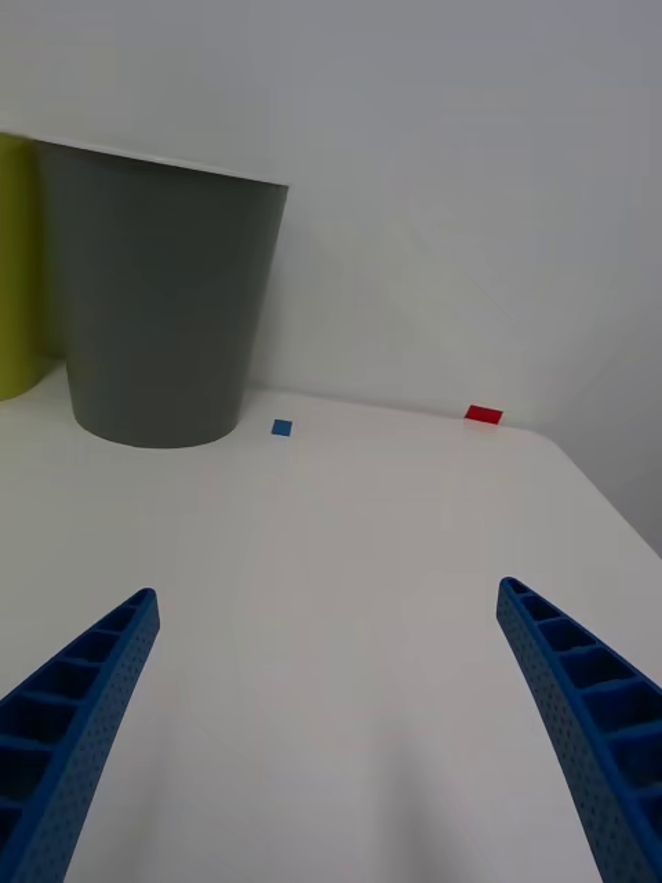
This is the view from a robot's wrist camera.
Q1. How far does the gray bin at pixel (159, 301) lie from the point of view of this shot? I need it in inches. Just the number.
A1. 16.2

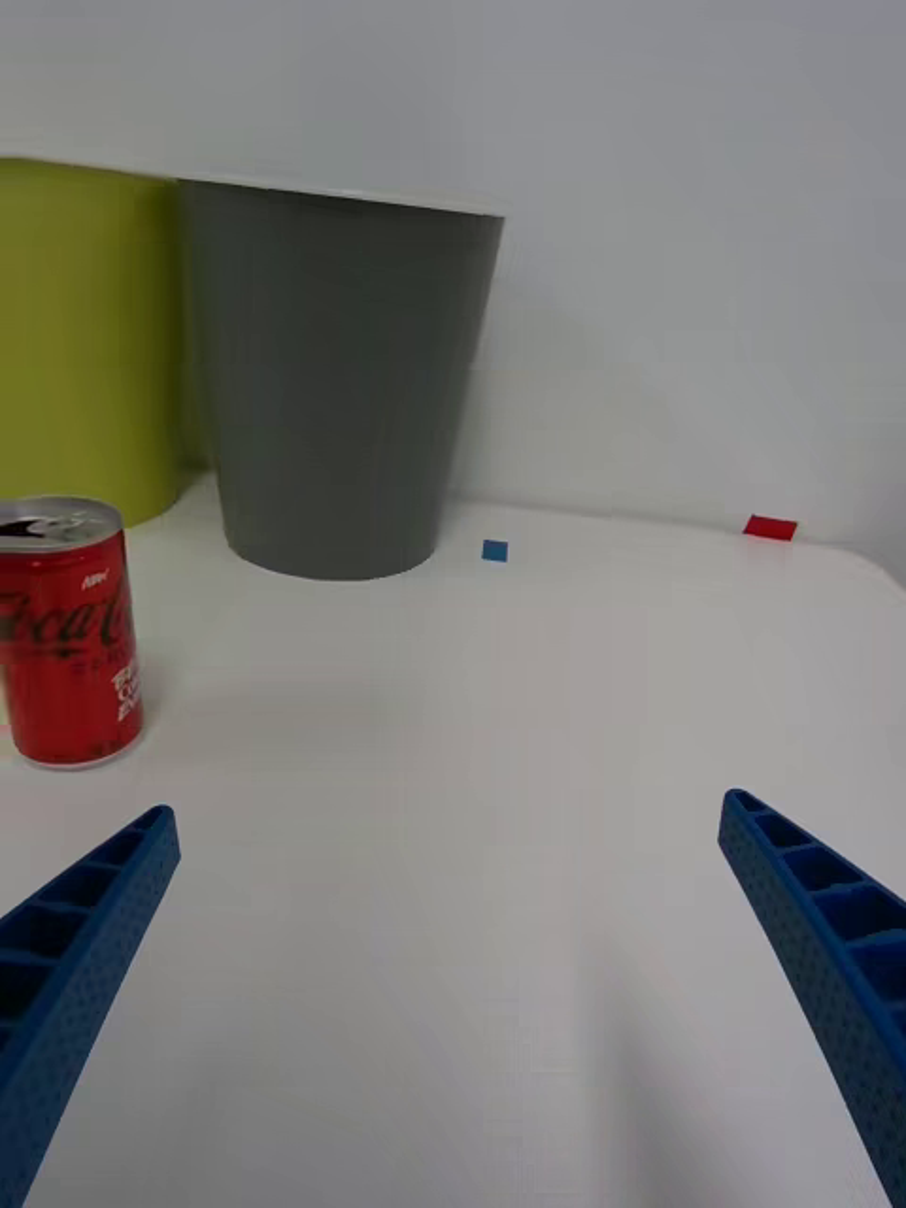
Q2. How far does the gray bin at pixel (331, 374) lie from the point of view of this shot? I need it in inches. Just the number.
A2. 16.6

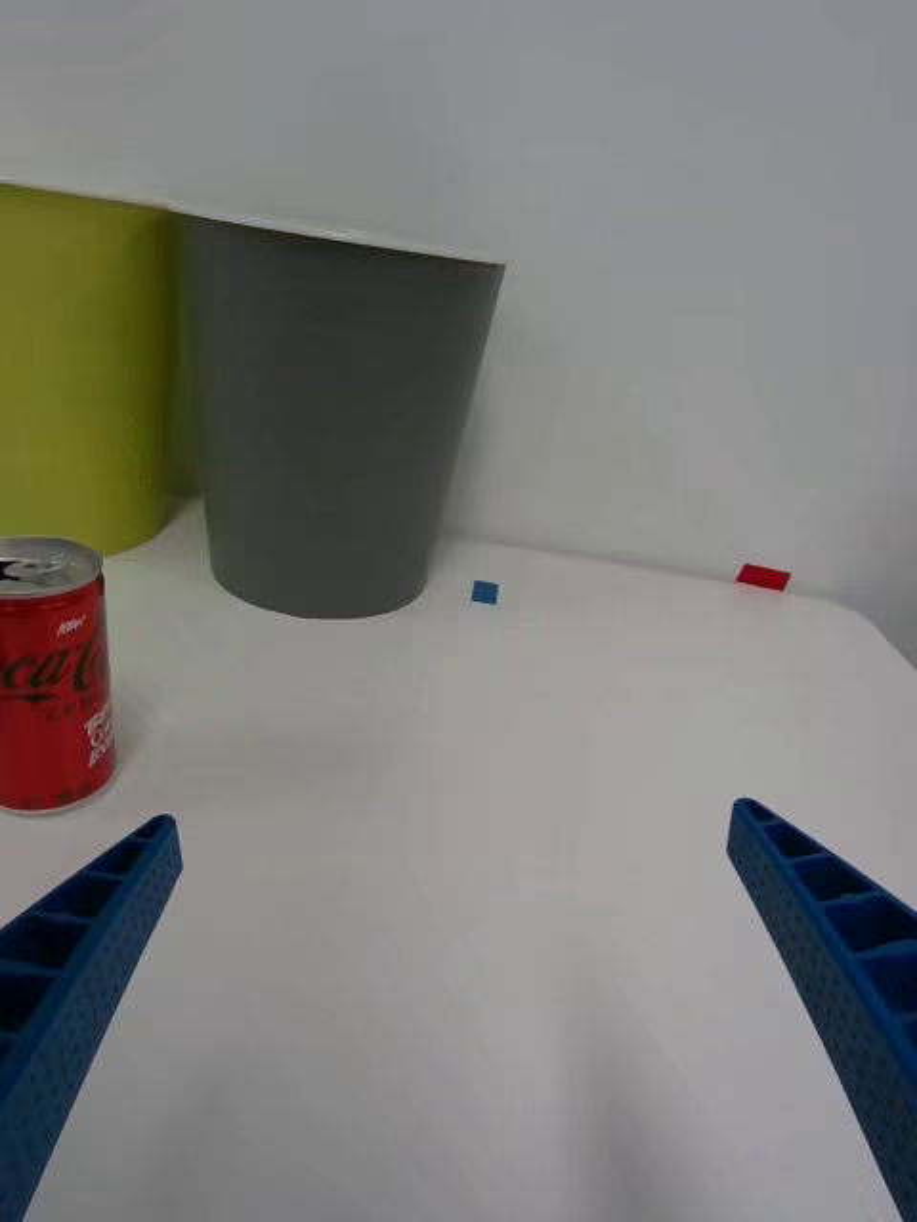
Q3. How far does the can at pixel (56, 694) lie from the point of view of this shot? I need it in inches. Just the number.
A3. 11.1

